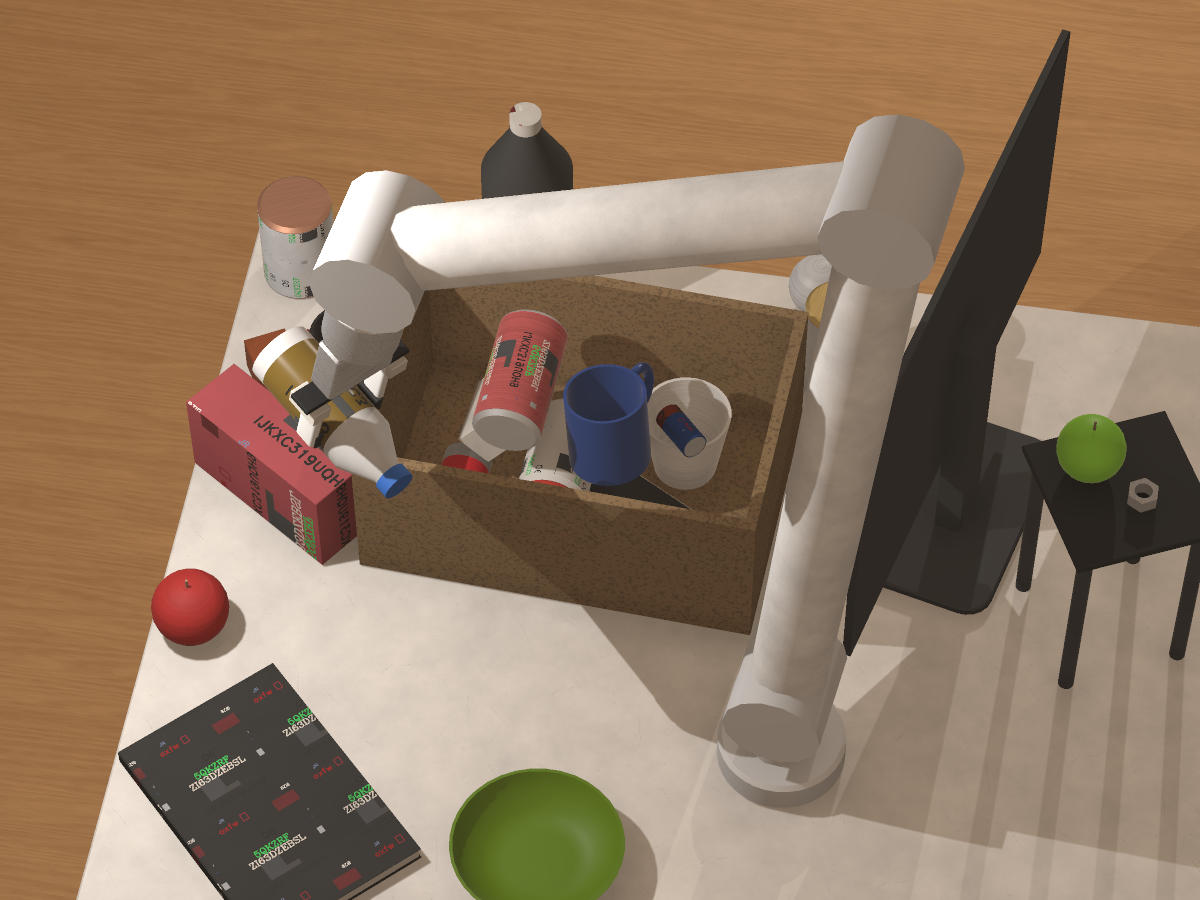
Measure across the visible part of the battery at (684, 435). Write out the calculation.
Real size ~ 5.6 cm
Endpoints: (662, 409), (699, 452)
Apparent size = sqrt((699 - 662)**2 + (452 - 409)**2) = 57 px
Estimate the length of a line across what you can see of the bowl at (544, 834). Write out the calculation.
Real size ~ 15.6 cm
Endpoints: (450, 834), (623, 834)
Apparent size = 623 - 450 = 173 px
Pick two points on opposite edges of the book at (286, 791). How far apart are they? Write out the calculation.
Real size ~ 17.2 cm
Endpoints: (195, 861), (341, 750)
Apparent size = sqrt((341 - 195)**2 + (861 - 750)**2) = 183 px
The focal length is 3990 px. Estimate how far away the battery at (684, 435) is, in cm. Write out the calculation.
Distance = focal length * real size / apparent size = 3990 * 5.6 / 57 = 392.0 cm
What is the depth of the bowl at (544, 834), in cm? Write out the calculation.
Distance = focal length * real size / apparent size = 3990 * 15.6 / 173 = 359.8 cm
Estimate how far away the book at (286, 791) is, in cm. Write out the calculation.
Distance = focal length * real size / apparent size = 3990 * 17.2 / 183 = 375.0 cm
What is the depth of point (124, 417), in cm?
483.9
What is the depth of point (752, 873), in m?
3.605
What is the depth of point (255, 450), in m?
3.763
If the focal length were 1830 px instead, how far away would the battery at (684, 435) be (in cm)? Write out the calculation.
Distance = focal length * real size / apparent size = 1830 * 5.6 / 57 = 179.8 cm
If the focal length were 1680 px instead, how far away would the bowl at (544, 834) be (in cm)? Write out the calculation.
Distance = focal length * real size / apparent size = 1680 * 15.6 / 173 = 151.5 cm
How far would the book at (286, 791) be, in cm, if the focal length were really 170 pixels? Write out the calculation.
Distance = focal length * real size / apparent size = 170 * 17.2 / 183 = 16.0 cm
